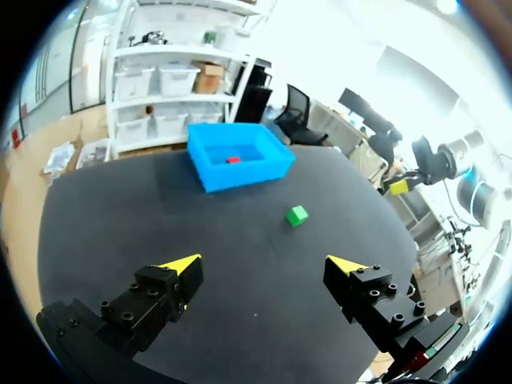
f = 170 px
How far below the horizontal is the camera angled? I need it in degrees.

42

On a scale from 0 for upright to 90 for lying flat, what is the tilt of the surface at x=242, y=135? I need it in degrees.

4

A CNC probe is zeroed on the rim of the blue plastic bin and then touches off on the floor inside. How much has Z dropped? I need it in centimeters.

6.7

